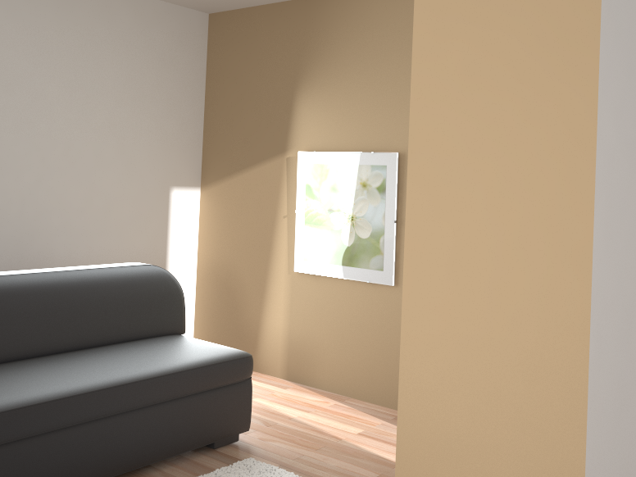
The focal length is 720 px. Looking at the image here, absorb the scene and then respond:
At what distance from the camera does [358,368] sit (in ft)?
15.3

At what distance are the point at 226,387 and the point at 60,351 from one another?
0.82 meters

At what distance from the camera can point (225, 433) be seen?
374 centimetres

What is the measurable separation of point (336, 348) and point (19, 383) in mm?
2155

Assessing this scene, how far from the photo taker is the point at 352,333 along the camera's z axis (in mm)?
4675

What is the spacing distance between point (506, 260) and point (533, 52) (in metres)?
0.25

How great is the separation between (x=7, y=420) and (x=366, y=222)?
239 centimetres

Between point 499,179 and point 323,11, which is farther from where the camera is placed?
point 323,11

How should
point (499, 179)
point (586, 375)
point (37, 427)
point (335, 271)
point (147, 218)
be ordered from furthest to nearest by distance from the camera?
1. point (147, 218)
2. point (335, 271)
3. point (37, 427)
4. point (499, 179)
5. point (586, 375)

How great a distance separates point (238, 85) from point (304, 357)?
6.61ft

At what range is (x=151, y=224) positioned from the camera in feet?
17.2

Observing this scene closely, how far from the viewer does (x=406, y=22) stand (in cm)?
433

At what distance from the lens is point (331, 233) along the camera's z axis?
4.72 meters

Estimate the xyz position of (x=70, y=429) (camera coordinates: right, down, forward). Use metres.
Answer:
(-1.01, 0.77, 3.06)

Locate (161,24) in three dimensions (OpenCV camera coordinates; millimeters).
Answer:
(-1134, -1547, 5146)

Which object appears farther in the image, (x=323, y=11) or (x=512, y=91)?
(x=323, y=11)

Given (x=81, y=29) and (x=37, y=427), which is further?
(x=81, y=29)

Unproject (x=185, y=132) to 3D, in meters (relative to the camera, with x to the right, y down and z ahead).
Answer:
(-1.00, -0.80, 5.41)

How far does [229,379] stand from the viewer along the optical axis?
368 cm

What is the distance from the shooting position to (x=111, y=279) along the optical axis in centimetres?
396

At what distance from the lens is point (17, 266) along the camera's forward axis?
178 inches

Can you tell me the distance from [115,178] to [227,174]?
816 millimetres

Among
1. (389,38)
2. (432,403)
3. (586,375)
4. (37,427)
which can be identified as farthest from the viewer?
(389,38)
